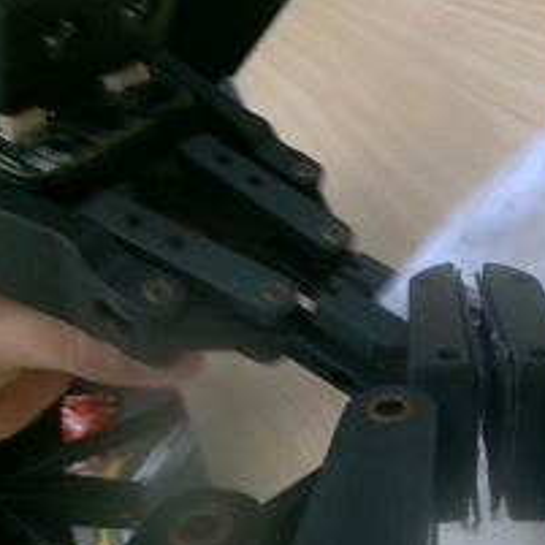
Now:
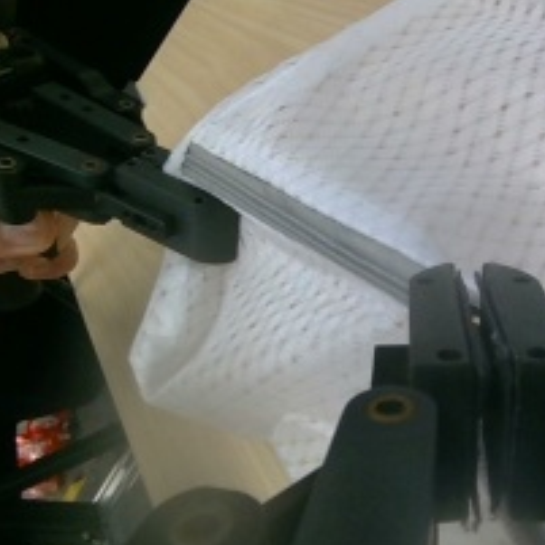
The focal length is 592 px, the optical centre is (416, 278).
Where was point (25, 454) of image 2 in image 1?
[70, 425]
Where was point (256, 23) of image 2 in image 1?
[391, 20]
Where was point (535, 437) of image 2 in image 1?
on the gripper
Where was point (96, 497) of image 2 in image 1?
[137, 476]
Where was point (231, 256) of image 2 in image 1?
hidden
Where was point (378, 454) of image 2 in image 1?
on the gripper
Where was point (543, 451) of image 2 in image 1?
on the gripper
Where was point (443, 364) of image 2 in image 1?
on the gripper
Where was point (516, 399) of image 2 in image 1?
on the gripper
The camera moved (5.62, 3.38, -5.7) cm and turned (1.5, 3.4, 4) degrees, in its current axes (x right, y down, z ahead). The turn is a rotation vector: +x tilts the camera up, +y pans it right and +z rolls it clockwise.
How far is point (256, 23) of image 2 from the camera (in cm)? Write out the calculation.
Match in image 1: (391, 20)
Lens distortion: small
With the camera's turn undone = (391, 20) rotated by (-1.5, -3.4, -4) degrees = (339, 41)
Parallax in x = 339 − 256 = 83 px
Pixels from centre = 339 − 416 = -77 px
Depth = (focal length × move right − pixels from centre × move ahead) / parallax = (592 × 5.62 − (-77) × (-5.7)) / 83 = (3327.04 − 438.9) / 83 = 2888.14 / 83 = 34.8 cm
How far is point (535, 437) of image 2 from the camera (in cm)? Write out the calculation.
Match in image 1: it moves with the camera, so can't triangulate
Estimated depth ≈ 7.6 cm
